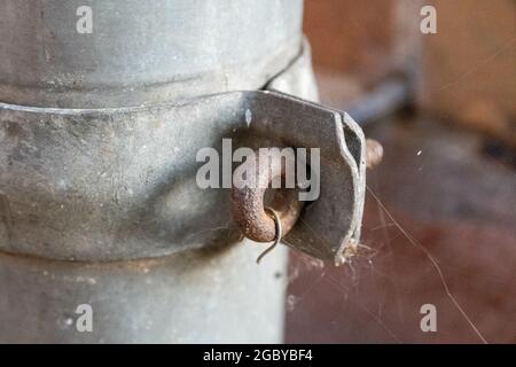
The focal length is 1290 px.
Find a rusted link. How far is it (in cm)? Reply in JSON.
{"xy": [256, 197], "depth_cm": 27.2}
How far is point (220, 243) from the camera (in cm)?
30.0
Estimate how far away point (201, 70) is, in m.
0.28
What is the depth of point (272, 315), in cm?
33.0
